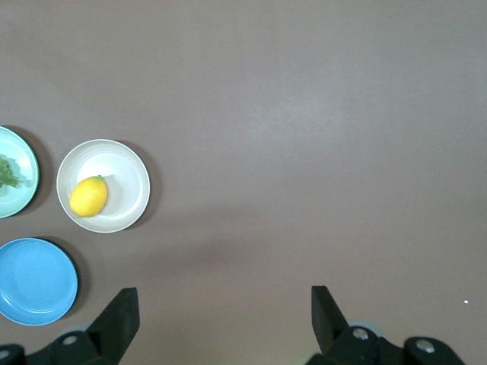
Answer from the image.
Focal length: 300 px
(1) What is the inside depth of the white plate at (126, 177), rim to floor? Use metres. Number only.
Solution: 0.013
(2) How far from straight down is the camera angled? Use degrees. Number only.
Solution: 5
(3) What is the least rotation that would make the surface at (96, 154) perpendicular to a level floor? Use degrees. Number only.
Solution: 82
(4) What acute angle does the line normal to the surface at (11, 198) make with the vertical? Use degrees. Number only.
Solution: 7
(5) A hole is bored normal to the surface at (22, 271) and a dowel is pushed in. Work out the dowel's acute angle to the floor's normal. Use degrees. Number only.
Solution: 0
